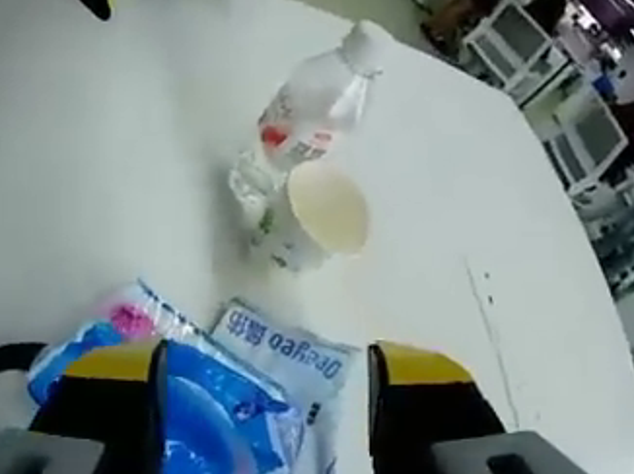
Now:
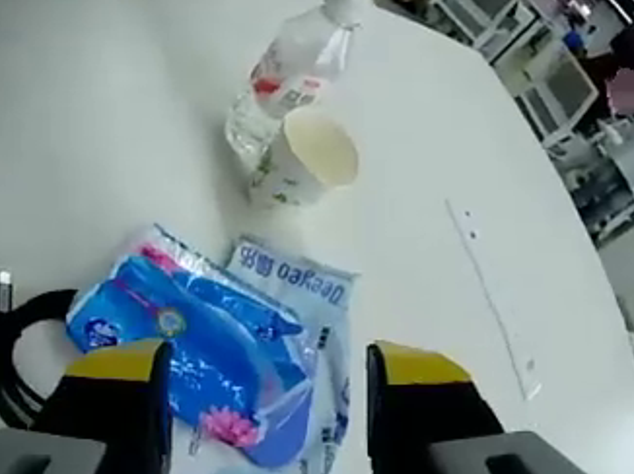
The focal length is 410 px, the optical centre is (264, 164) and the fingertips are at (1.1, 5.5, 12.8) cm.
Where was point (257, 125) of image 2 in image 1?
[263, 176]
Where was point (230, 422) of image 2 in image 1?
out of view
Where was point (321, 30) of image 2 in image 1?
[338, 76]
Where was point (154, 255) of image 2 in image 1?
[133, 315]
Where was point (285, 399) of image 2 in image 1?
out of view
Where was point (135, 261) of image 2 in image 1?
[101, 328]
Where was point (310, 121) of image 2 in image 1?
[317, 179]
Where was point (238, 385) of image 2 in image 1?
[208, 463]
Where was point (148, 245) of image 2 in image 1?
[127, 304]
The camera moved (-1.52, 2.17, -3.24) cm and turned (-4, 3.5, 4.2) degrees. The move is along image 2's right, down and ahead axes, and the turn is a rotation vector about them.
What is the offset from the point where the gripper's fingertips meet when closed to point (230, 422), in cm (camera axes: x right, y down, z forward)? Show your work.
Same point in image 1: out of view, so can't triangulate
Depth ~ 20.9 cm
Right of the camera ~ -2.0 cm
Down from the camera ~ 15.4 cm
Offset = (right, down, depth) - fingertips = (-2.0, 15.4, 20.9) - (1.1, 5.5, 12.8) = (-3.1, 9.9, 8.1) cm
Between the fingers? no
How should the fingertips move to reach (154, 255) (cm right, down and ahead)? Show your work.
Same point in image 1: (133, 315)
Lens distortion: too large to triangulate
Depth ~ 26.4 cm
Right of the camera ~ -7.4 cm
Down from the camera ~ 6.1 cm
Offset = (right, down, depth) - fingertips = (-7.4, 6.1, 26.4) - (1.1, 5.5, 12.8) = (-8.5, 0.6, 13.6) cm
Between the fingers? no
